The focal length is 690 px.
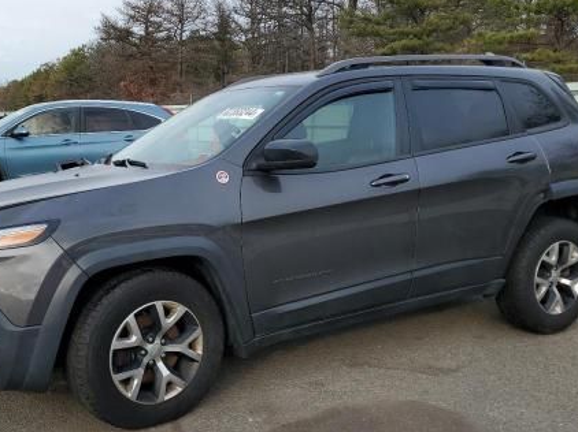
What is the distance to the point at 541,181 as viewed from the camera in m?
4.60

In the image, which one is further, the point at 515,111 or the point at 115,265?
the point at 515,111

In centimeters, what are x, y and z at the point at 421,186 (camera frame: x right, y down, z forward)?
(76, -17, 406)

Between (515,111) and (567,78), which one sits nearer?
(515,111)

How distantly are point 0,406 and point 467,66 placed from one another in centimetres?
355

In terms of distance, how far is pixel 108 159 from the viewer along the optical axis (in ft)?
14.5

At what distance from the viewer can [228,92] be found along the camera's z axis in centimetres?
447

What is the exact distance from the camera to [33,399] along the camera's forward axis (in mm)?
3605

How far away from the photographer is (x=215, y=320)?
3.44 m

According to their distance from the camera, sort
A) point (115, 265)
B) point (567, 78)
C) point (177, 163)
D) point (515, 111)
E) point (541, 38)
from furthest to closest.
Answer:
1. point (541, 38)
2. point (567, 78)
3. point (515, 111)
4. point (177, 163)
5. point (115, 265)

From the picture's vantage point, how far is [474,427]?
3.39 m

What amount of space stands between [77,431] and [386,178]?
2137 millimetres

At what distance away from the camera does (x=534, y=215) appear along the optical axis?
15.5 feet

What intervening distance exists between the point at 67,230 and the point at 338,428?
161 cm

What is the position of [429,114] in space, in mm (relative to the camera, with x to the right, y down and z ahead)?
(837, -608, 4264)

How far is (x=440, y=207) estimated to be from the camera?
13.7 feet

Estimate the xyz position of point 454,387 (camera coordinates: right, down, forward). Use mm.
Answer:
(919, 962, 3881)

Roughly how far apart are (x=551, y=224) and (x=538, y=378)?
1133 mm

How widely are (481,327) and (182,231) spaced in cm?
258

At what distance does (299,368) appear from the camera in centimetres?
411

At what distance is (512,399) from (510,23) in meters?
26.6

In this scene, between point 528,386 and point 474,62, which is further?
point 474,62

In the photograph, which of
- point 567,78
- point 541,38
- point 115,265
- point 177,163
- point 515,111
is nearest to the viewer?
point 115,265
